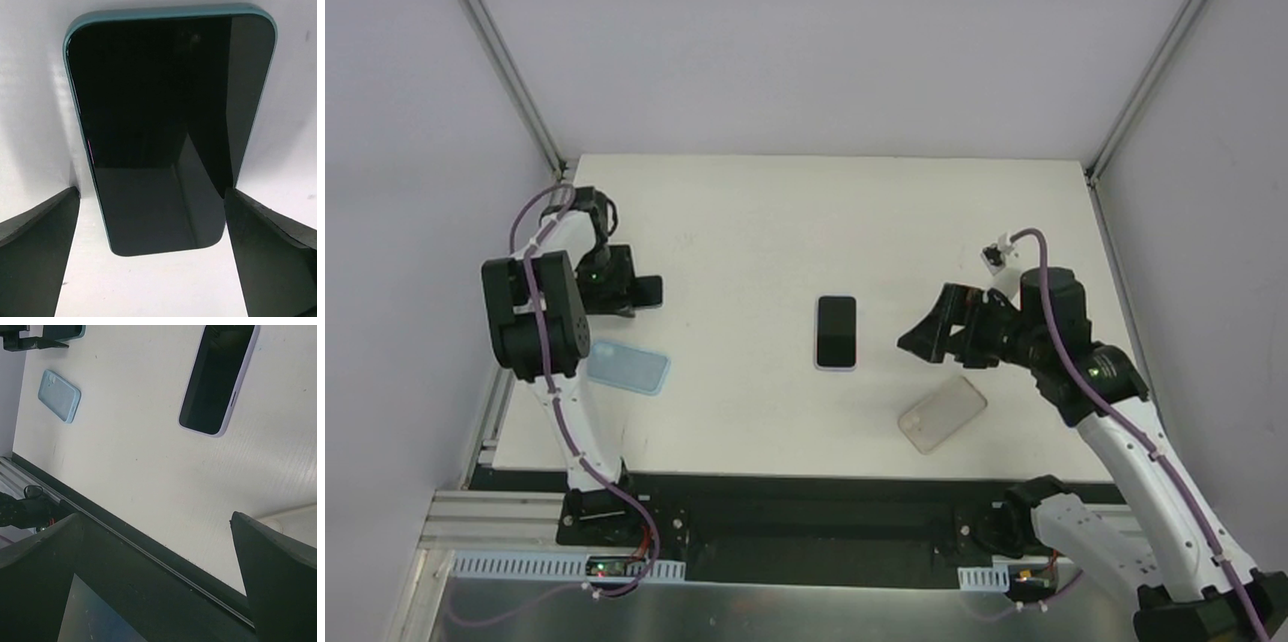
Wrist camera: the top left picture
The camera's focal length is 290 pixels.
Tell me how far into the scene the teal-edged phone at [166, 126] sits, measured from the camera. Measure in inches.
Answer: About 4.6 in.
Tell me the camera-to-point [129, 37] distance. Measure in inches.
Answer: About 3.6 in.
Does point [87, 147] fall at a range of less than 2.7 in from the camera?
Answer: No.
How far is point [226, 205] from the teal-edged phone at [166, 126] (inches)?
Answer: About 2.3 in.
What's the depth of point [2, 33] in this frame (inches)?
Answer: About 3.7 in.
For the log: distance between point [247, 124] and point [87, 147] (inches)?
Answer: About 2.6 in.
